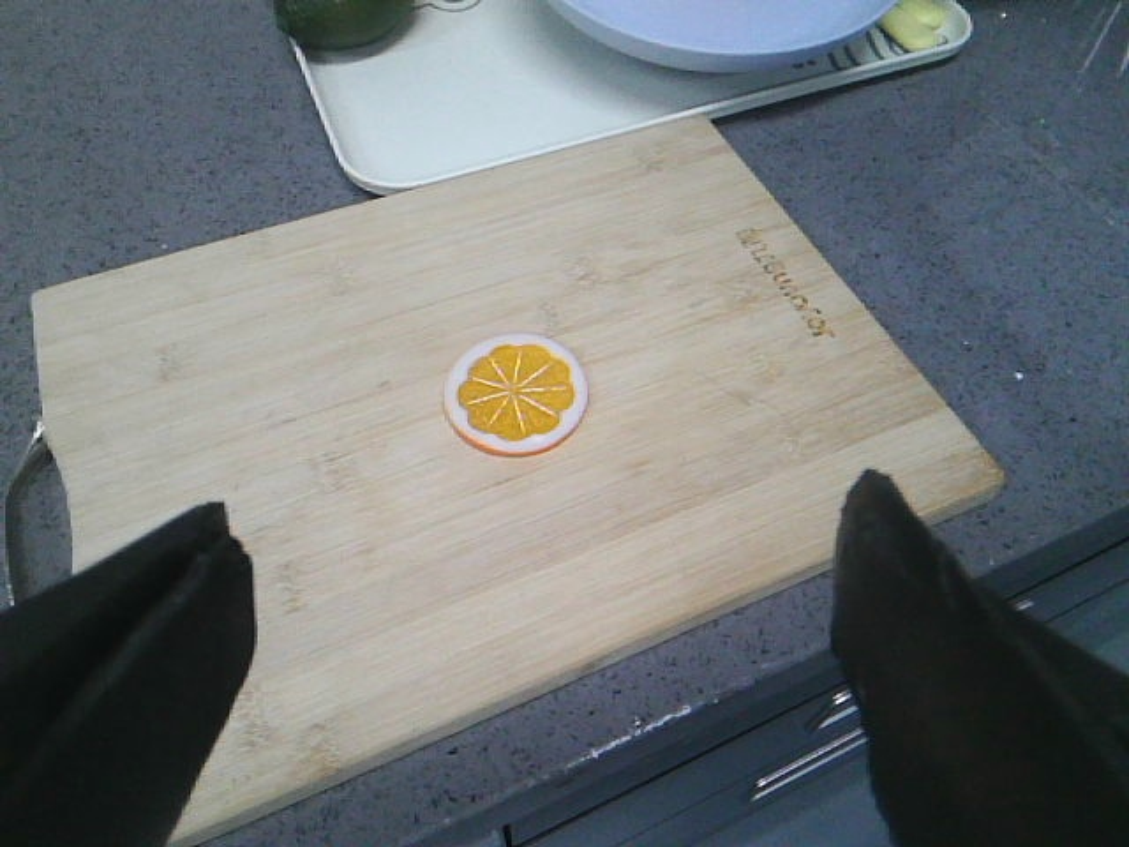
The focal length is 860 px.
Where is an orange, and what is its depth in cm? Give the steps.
Position in the image: (515, 397)
Opposite edges: (445, 394), (586, 394)
Size in the image = 586 - 445 = 141 px
Real size ≈ 5.6 cm
Depth = focal length * real size / size in the image = 860 * 5.6 / 141 = 34.2 cm
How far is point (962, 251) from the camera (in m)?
0.415
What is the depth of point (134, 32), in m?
0.513
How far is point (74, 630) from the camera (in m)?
0.072
